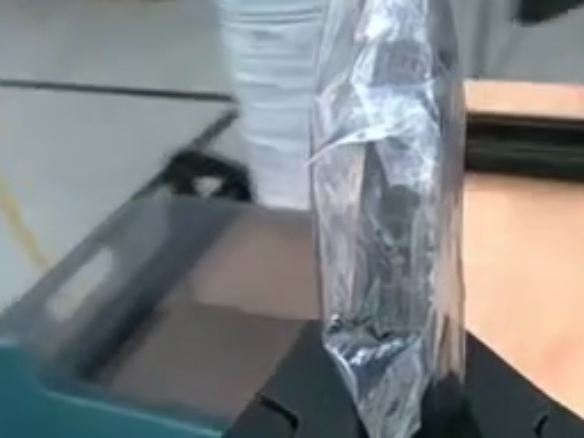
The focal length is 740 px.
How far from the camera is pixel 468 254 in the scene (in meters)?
0.502

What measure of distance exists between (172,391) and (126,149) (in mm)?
2286

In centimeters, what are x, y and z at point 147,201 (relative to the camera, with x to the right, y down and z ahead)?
(-9.2, -1.1, 47.6)

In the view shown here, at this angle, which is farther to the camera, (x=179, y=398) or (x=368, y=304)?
(x=179, y=398)

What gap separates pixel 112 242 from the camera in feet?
1.495

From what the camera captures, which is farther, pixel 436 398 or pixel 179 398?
pixel 179 398

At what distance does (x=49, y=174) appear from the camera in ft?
8.370

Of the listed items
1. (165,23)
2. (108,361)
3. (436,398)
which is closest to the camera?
(436,398)

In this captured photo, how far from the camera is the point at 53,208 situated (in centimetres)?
234.8

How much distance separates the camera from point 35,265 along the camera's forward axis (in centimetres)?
209.8

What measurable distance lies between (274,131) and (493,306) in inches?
7.51

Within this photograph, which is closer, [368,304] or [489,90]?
[368,304]

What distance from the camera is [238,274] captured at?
0.518m

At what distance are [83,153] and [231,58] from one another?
7.398 feet

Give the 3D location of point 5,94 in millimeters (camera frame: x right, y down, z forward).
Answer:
(-1252, -545, 3268)

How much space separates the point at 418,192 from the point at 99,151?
2.670 m

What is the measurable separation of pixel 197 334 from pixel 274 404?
0.404m

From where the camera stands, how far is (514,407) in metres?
0.074

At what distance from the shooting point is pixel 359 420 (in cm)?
7.2

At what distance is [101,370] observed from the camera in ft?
1.487

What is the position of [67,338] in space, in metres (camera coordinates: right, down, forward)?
(-0.121, 0.064, 0.404)

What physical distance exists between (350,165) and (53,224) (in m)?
2.301

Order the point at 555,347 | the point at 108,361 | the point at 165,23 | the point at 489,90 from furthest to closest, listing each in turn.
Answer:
the point at 165,23
the point at 489,90
the point at 108,361
the point at 555,347
